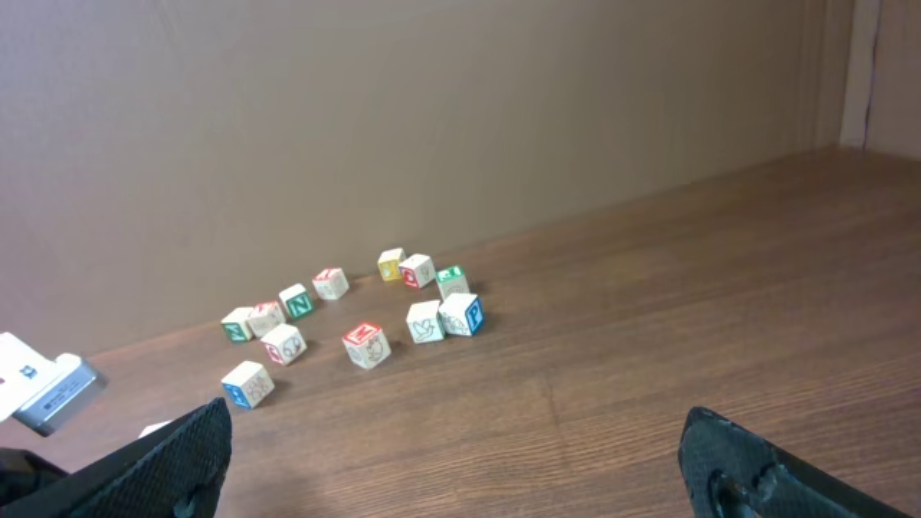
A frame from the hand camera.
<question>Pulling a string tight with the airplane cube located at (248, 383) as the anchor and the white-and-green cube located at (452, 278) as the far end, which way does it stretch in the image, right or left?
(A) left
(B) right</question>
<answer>(B) right</answer>
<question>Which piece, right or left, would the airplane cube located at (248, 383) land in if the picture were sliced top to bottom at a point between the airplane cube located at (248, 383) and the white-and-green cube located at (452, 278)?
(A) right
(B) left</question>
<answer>(B) left</answer>
